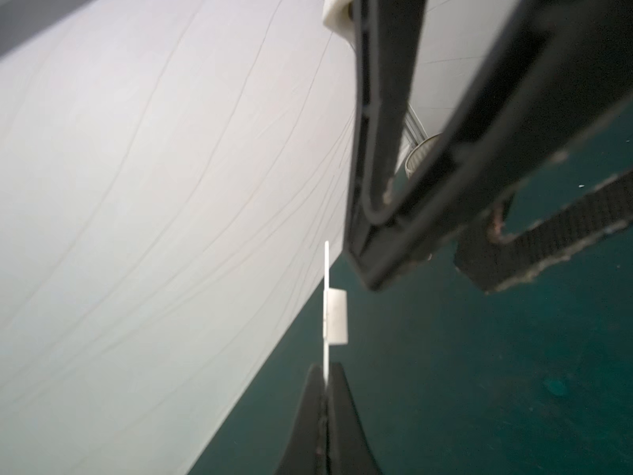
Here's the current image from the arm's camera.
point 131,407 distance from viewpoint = 0.435 m
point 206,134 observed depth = 0.465 m
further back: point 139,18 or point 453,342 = Point 139,18
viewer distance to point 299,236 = 0.554 m
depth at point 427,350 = 0.299 m
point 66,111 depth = 0.368 m
